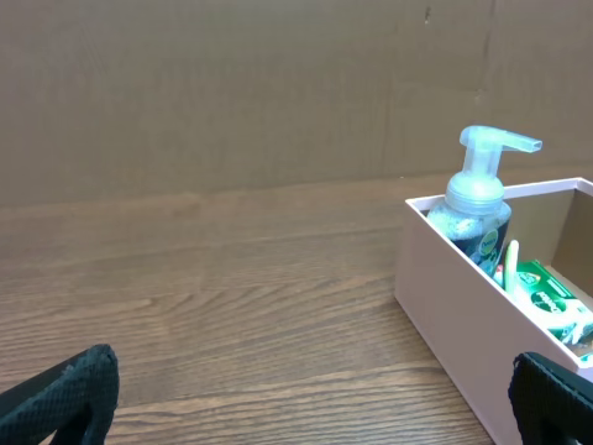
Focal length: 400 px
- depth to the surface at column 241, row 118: 566 mm
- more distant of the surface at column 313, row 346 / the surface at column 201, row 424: the surface at column 313, row 346
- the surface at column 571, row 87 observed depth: 609 mm
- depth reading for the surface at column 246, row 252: 459 mm
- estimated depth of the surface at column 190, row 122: 561 mm
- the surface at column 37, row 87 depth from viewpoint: 516 mm
